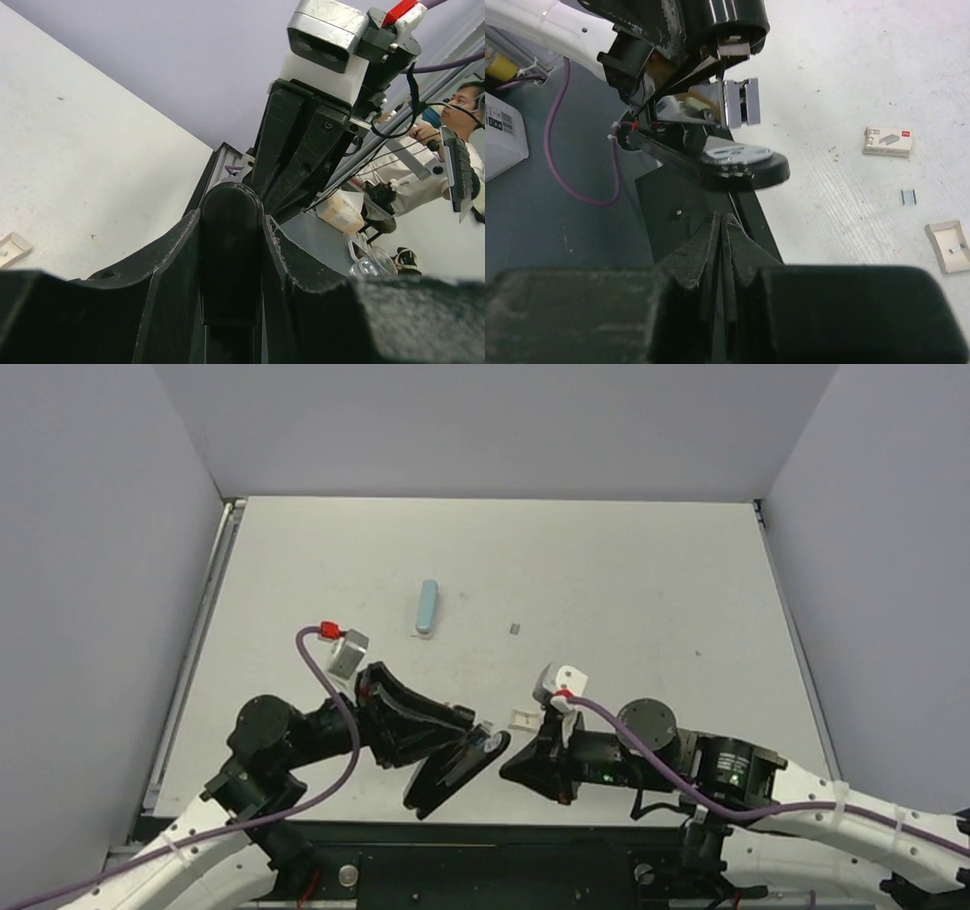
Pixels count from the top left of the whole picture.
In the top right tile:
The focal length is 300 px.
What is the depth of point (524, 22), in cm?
36.4
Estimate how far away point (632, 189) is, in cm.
47.5
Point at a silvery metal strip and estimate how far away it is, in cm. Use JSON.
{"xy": [908, 197], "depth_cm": 34.9}
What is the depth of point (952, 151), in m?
0.352
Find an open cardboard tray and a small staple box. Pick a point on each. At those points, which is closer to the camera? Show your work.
Open cardboard tray: pixel (950, 246), depth ≈ 31.8 cm
Small staple box: pixel (888, 142), depth ≈ 36.1 cm
Depths: 31.8 < 36.1
Answer: open cardboard tray
